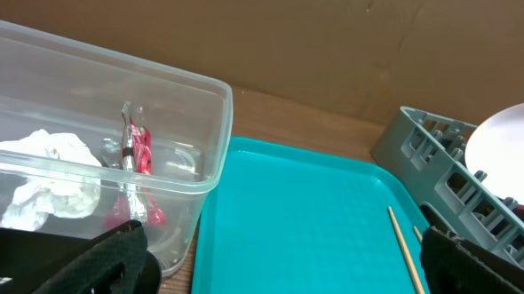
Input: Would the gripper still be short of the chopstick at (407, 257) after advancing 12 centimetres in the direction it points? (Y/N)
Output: Y
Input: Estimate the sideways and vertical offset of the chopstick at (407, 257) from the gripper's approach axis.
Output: 14.5 centimetres right, then 20.7 centimetres down
